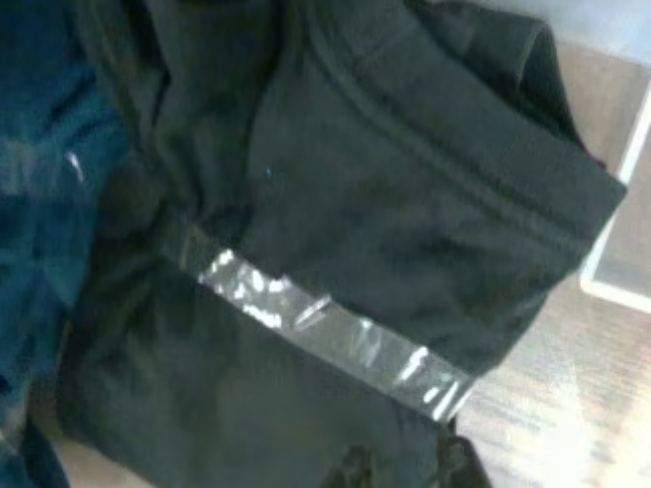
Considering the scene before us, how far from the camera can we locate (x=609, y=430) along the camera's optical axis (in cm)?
21.1

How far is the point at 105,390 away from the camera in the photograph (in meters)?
0.182

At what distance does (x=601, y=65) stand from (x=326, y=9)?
89 millimetres

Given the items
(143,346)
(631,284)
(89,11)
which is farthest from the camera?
(631,284)

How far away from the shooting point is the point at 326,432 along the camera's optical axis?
0.580 ft

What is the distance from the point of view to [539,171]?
15.8 centimetres

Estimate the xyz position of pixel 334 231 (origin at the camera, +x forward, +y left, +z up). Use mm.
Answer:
(164, -3, 3)

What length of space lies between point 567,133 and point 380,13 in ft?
0.194

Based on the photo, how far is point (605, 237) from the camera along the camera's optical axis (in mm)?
198

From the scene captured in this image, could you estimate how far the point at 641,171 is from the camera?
194mm

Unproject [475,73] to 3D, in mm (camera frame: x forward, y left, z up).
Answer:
(160, -38, 43)

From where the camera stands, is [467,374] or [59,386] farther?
[59,386]

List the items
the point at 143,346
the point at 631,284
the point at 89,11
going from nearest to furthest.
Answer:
the point at 89,11
the point at 143,346
the point at 631,284

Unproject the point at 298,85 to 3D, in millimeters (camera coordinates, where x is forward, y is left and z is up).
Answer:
(159, 6, 38)

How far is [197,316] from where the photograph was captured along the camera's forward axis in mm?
175

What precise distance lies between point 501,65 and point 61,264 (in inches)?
4.83

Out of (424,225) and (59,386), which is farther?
(59,386)

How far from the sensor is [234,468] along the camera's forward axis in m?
0.184

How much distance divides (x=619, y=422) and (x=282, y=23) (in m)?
0.165

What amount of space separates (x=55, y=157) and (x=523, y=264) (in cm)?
11.9

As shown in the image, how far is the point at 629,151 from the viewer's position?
0.193 meters

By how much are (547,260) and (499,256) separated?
1.3 centimetres

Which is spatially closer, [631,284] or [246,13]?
[246,13]
